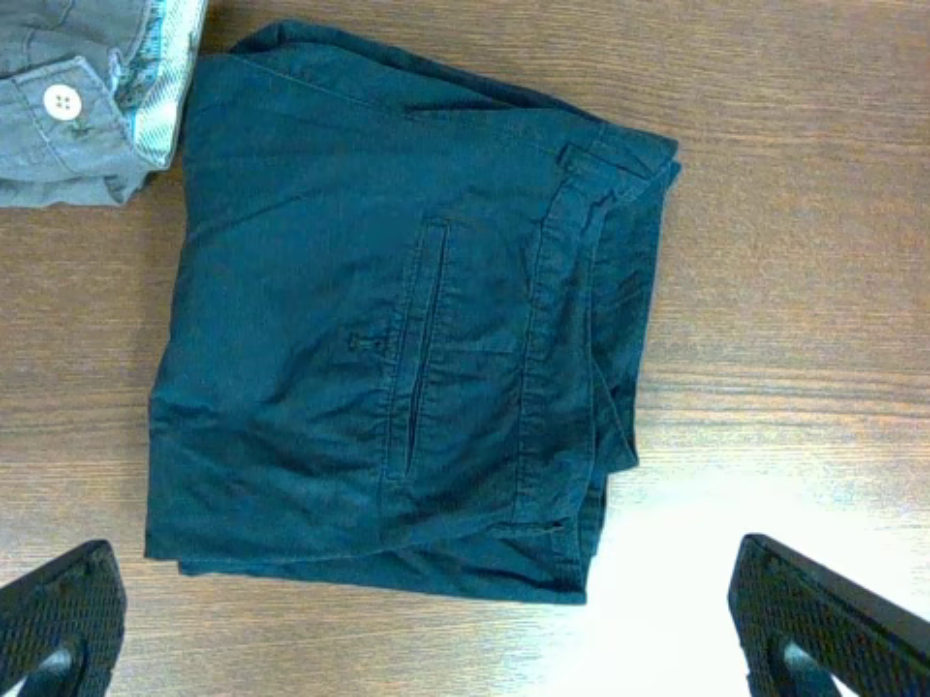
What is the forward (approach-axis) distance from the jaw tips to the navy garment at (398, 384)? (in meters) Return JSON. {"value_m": 0.214}
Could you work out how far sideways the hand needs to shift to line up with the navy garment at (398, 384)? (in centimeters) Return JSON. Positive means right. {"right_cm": -1.7}
